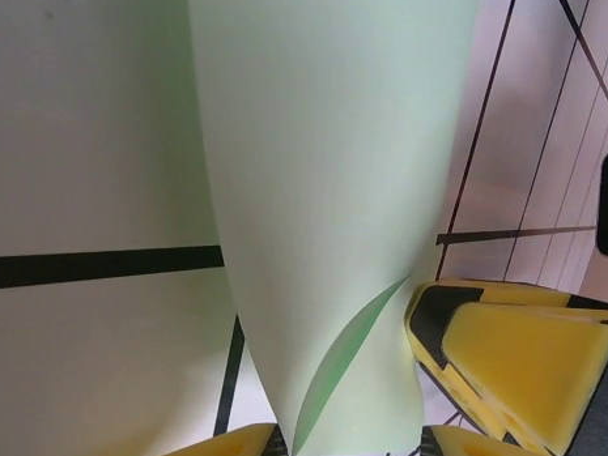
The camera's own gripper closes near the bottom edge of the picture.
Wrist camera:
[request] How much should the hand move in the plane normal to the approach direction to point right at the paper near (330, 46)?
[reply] 5 millimeters to the left and 65 millimeters up
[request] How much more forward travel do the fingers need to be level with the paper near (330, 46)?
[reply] 33 millimeters
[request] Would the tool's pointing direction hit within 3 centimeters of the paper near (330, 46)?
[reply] no
